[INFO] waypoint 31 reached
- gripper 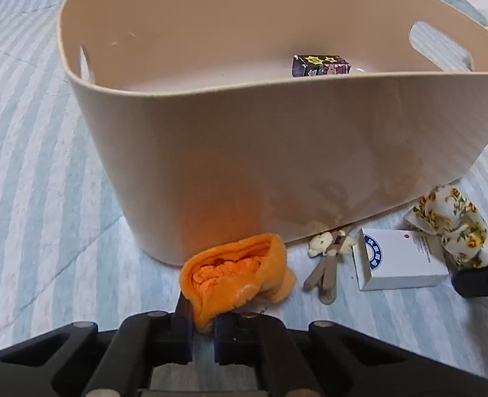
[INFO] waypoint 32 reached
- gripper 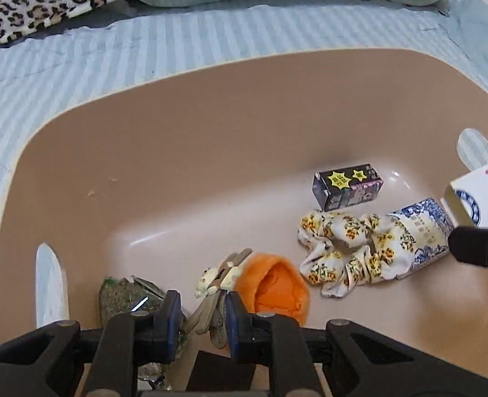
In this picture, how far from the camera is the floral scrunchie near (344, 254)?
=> 8.4 inches
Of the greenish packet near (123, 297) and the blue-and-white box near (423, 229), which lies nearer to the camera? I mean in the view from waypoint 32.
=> the greenish packet
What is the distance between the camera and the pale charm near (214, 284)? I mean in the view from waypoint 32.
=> 6.3 inches
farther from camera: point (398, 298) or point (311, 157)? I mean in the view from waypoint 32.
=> point (311, 157)
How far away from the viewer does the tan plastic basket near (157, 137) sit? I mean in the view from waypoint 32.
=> 7.8 inches
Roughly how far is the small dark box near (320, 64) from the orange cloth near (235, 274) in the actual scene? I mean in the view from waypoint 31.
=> 9.2 inches
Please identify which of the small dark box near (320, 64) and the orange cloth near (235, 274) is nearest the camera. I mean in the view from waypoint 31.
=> the orange cloth
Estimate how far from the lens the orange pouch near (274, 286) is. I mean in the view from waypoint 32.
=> 7.9 inches
